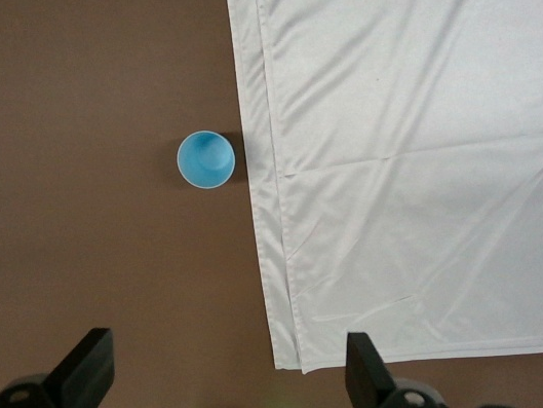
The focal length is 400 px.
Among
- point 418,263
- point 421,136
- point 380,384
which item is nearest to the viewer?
point 380,384

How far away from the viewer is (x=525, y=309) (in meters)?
0.661

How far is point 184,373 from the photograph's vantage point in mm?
694

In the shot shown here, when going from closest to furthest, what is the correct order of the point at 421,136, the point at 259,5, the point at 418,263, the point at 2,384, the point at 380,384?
the point at 380,384, the point at 259,5, the point at 421,136, the point at 418,263, the point at 2,384

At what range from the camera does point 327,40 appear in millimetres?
563

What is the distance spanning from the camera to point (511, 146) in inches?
23.55

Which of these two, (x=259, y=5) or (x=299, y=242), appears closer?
(x=259, y=5)

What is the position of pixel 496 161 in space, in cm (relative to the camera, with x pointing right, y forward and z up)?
(33.6, 60.4, 6.3)

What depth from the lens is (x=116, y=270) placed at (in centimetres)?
64.6

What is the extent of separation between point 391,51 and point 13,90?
0.559 metres

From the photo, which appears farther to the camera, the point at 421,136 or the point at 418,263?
the point at 418,263

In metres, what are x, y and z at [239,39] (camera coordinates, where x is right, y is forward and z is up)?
(-0.046, 0.562, 0.234)

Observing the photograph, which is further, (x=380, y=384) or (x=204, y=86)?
(x=204, y=86)

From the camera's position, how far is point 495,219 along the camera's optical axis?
62.5 cm

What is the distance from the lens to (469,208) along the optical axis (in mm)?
621

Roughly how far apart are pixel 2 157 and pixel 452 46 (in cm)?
69.2

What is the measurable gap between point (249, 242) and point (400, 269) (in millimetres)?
246

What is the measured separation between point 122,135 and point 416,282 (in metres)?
0.517

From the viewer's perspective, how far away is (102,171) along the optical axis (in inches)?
23.88

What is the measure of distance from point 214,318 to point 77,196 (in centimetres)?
29.7

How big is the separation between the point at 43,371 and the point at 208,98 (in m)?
0.564

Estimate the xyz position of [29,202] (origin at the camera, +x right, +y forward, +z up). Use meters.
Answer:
(-0.387, 0.617, 0.002)

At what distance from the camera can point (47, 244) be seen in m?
0.634
